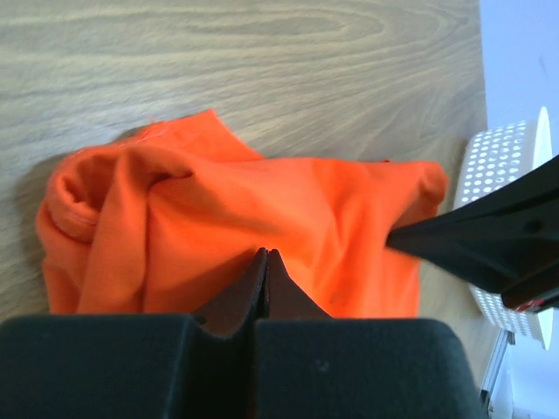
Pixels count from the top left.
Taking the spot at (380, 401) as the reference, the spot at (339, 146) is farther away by 212mm.
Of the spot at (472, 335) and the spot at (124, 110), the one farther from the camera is the spot at (472, 335).
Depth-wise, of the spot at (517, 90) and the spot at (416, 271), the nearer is the spot at (416, 271).
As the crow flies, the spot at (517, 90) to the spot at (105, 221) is 670mm.
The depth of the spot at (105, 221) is 105mm.
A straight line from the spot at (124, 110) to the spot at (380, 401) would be 134mm long.
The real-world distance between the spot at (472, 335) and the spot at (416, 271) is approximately 364mm.
